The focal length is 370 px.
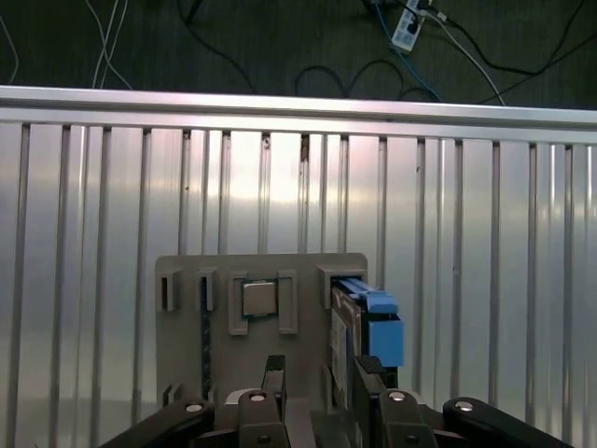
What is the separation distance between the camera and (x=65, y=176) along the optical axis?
0.37 meters

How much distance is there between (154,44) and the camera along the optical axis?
1.22m

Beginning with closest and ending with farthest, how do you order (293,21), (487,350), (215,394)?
(215,394)
(487,350)
(293,21)

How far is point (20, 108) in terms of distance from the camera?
365 mm

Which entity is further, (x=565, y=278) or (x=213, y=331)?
(x=565, y=278)

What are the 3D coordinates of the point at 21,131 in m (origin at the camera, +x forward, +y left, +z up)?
(0.365, 0.275, 0.098)

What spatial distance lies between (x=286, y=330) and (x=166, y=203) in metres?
0.17

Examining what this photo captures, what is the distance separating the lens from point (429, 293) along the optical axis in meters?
0.38

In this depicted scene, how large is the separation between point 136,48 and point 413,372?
130.7 cm

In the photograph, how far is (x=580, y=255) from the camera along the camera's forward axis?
38.3cm

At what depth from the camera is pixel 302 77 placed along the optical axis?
1232 mm

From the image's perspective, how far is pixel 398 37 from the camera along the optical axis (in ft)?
4.04

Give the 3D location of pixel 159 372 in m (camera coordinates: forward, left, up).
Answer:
(0.355, 0.133, -0.139)

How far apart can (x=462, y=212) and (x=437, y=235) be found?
35 mm

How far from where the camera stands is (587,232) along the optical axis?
0.39 metres

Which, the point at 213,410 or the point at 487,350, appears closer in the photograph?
the point at 213,410

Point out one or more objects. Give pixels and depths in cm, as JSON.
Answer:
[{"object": "small square chip", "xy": [258, 299], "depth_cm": 35.1}, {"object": "grey holder", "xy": [191, 322], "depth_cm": 35.8}, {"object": "disk", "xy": [347, 329], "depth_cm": 25.4}]

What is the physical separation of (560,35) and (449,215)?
4.450ft
